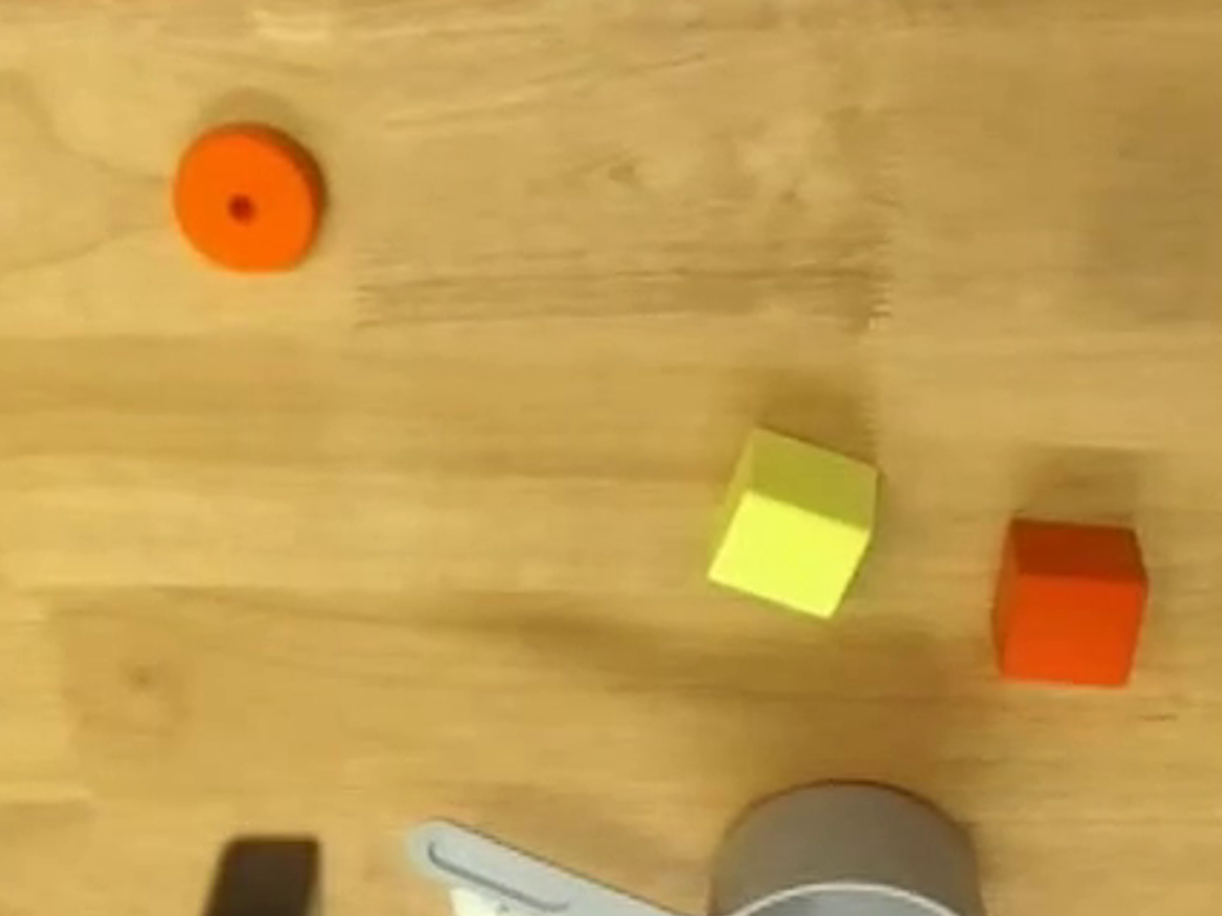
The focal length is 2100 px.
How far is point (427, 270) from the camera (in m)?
0.53
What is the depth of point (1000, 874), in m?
0.61
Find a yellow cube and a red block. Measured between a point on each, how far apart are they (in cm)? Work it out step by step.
Yellow cube: at (788, 551), depth ≈ 53.3 cm
Red block: at (1068, 565), depth ≈ 53.3 cm
Gap across the image ≈ 7.1 cm
Depth gap = 53.3 − 53.3 = 0.0 cm
Straight-line distance = √(gap across the image² + depth gap²) = √(7.1² + 0.0²) = 7.1 cm
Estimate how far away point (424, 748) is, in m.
0.61
